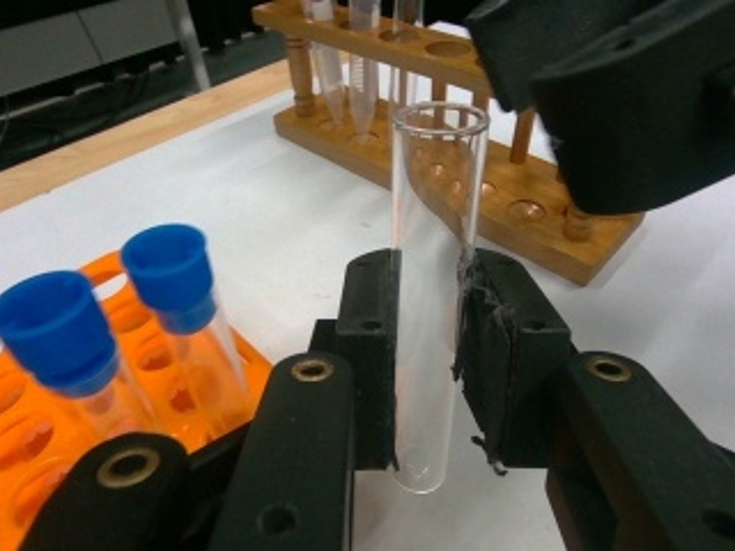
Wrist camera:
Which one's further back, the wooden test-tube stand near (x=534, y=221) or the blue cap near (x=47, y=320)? wooden test-tube stand
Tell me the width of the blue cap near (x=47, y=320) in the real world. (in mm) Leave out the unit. 15
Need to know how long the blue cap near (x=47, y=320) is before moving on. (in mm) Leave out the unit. 22
